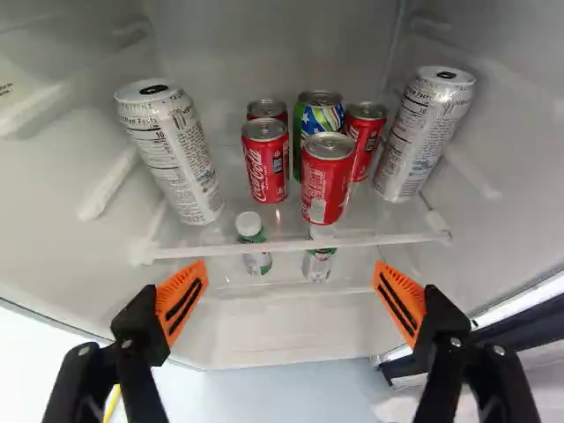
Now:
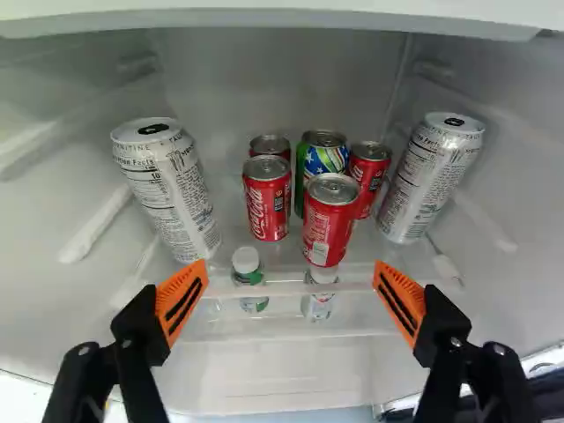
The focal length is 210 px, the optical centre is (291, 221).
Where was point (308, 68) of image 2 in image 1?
[304, 27]
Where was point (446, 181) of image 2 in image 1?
[437, 136]
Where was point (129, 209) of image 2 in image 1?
[138, 173]
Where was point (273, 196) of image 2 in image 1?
[272, 158]
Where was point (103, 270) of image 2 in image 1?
[118, 230]
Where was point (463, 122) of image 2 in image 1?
[455, 76]
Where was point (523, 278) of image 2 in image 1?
[506, 222]
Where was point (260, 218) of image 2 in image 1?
[260, 181]
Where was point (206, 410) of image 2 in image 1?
[219, 364]
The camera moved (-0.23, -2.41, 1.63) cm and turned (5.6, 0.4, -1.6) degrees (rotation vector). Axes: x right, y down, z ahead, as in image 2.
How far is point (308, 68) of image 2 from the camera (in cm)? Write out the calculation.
Same point in image 1: (304, 27)
Lens distortion: small
Corrected for the turn = (304, 27) rotated by (-5.6, -0.4, 1.6) degrees = (306, 62)
Shift in y = 62 - 68 = -6 px, too small to triangulate
Depth by eye ~ 33.1 cm
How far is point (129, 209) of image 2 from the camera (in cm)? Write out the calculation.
Same point in image 1: (138, 173)
Lens distortion: small
Corrected for the turn = (138, 173) rotated by (-5.6, -0.4, 1.6) degrees = (140, 190)
Shift in y = 190 - 209 = -19 px
Pixels from centre = 190 - 221 = -31 px
Depth = (focal length * move down - pixels from centre * move ahead) / shift = (210 * (-2.41) - (-31) * 1.63) / (-19) = (-506.1 - (-50.53)) / (-19) = -455.57 / (-19) = 24.0 cm
